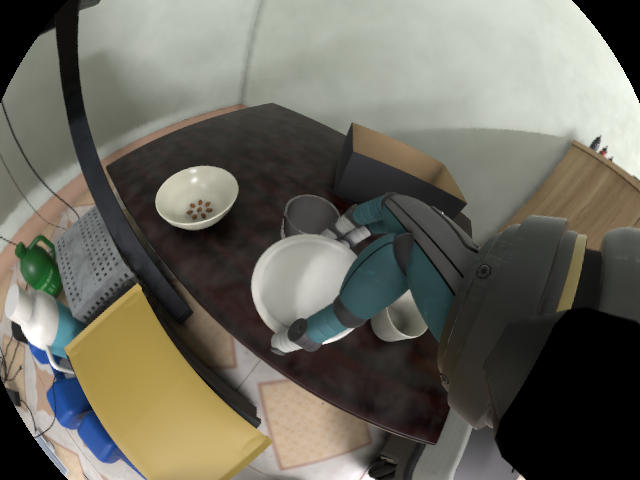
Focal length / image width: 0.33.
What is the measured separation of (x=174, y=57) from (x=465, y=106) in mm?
1217

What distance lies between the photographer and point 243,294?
0.275 m

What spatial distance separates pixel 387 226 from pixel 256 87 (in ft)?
4.147

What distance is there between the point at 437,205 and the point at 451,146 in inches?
17.35

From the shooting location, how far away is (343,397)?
0.730ft

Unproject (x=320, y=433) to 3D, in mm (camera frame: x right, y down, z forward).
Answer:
(1, 458, 347)

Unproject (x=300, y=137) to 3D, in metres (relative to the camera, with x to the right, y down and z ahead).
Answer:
(-0.061, -0.319, 0.599)

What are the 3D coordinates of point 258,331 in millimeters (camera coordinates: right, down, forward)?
(-81, 121, 251)

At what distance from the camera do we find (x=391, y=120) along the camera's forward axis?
2.418 feet

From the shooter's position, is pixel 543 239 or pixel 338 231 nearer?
pixel 543 239

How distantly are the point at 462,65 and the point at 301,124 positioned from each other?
0.658m

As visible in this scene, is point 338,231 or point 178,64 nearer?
point 338,231

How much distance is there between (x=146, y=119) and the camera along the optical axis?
60.9cm

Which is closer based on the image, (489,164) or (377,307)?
(377,307)

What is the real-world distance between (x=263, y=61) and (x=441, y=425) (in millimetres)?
1485

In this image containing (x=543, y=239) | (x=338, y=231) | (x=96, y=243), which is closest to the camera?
(x=543, y=239)

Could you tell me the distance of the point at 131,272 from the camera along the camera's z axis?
0.297 m

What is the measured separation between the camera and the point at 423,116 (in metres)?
0.655

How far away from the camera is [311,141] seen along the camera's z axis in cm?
59.9

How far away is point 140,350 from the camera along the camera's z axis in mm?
210

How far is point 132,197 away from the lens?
30.3 cm

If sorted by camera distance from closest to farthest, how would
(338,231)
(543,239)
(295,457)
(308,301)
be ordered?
(543,239) < (308,301) < (338,231) < (295,457)

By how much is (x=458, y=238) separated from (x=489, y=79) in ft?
2.867
